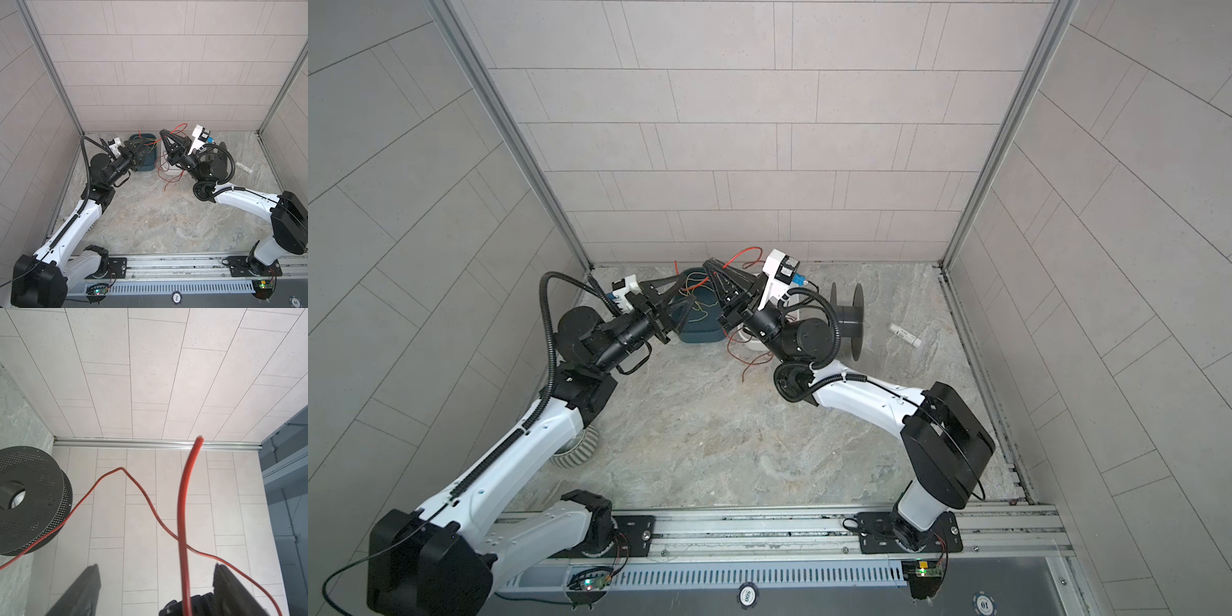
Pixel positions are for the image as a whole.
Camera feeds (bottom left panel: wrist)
L/R offset to the dark perforated spool at (x=9, y=499) from the tips? A rough figure will do.
29 centimeters left.
remaining fingertip advance to the dark perforated spool at (x=9, y=499)? A rough figure will do.
27 centimeters.
